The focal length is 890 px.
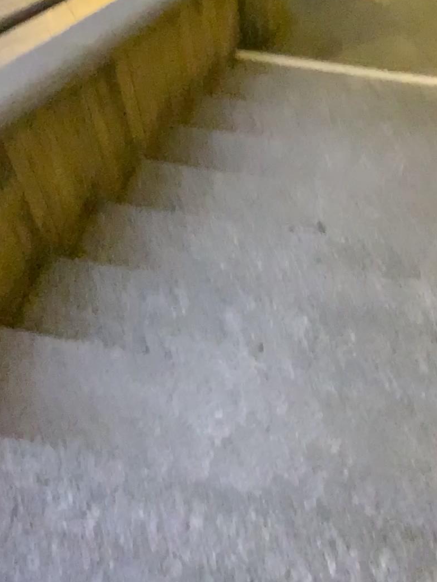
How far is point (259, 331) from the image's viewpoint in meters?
2.25

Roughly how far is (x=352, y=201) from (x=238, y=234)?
18.9 inches

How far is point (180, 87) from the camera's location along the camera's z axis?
335 centimetres

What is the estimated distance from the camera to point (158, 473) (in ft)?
5.68

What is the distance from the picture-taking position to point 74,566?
1609mm

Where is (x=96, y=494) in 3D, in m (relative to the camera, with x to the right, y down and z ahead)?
(-0.23, 0.38, 1.68)

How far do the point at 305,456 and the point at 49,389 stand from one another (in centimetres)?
59

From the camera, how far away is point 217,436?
6.23ft

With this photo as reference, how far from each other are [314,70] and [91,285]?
2.15 meters

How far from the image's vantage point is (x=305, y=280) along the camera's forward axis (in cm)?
247

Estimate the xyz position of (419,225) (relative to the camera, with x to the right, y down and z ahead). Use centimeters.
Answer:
(64, -21, 281)

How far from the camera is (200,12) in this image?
140 inches

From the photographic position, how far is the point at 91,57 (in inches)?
101

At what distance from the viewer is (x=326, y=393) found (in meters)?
2.01

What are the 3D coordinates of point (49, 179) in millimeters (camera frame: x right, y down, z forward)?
(-440, -290, 2357)
